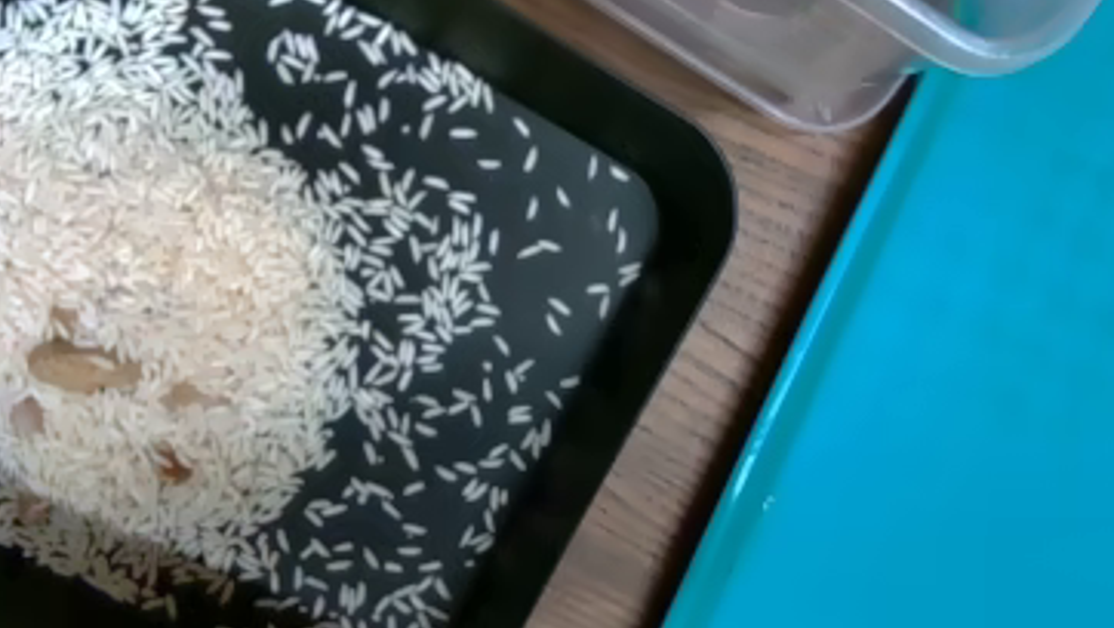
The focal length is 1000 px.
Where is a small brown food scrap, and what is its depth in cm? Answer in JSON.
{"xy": [75, 367], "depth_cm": 25.2}
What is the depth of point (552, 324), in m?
0.27
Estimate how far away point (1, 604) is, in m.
0.25
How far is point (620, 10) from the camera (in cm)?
25.9
